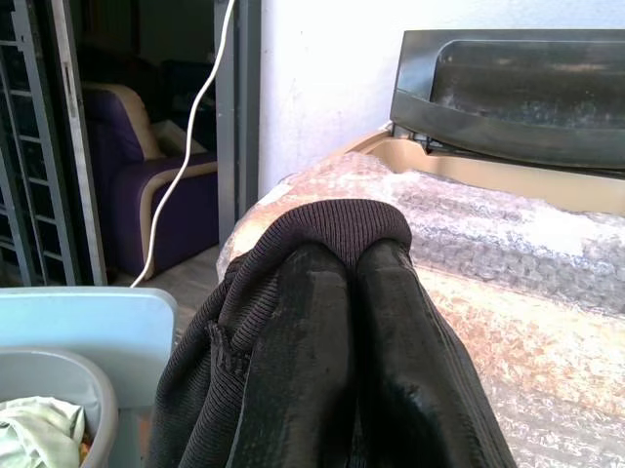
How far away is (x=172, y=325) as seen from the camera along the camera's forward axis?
562 millimetres

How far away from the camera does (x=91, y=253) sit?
4.758 feet

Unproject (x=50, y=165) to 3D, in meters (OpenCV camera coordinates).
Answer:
(-0.842, -0.210, 1.261)

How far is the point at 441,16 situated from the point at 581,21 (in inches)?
8.41

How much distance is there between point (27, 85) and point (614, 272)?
149.1 cm

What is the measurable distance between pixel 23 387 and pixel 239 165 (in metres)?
0.579

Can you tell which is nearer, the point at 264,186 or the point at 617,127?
the point at 617,127

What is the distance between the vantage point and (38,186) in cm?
132.0

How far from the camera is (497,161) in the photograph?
0.575 meters

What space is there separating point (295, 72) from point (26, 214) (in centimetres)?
109.1

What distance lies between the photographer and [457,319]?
23.2 cm

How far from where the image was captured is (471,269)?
0.257 meters

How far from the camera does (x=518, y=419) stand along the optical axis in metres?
0.216

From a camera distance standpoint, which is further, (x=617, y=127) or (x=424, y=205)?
(x=617, y=127)

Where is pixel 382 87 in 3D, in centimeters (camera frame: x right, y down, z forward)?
(13.8, -28.5, 78.2)

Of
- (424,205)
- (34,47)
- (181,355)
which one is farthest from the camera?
(34,47)

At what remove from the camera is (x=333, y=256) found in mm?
81

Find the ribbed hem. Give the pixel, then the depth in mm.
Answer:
(326, 222), 84 mm
